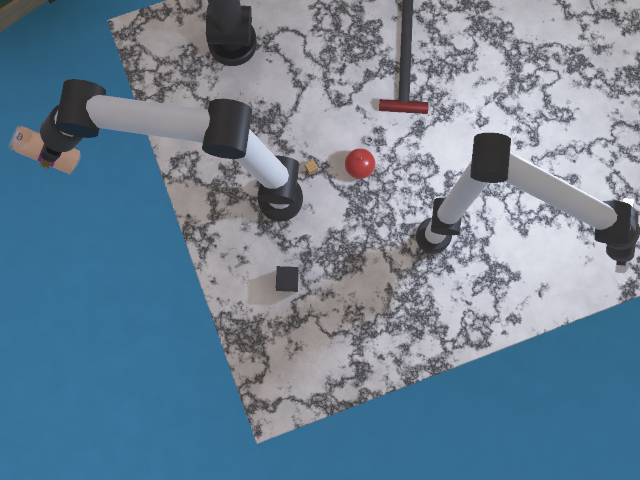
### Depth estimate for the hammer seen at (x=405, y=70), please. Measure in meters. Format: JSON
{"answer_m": 1.98}

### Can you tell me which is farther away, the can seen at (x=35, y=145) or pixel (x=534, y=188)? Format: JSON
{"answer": "can seen at (x=35, y=145)"}

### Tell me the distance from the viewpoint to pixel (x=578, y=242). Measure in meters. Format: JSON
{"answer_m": 1.93}

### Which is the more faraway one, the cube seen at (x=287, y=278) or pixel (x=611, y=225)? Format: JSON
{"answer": "cube seen at (x=287, y=278)"}

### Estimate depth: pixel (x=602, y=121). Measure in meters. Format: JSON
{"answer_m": 1.99}

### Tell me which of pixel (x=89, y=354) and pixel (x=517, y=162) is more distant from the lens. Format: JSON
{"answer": "pixel (x=89, y=354)"}

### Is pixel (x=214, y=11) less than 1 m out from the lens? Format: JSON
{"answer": false}

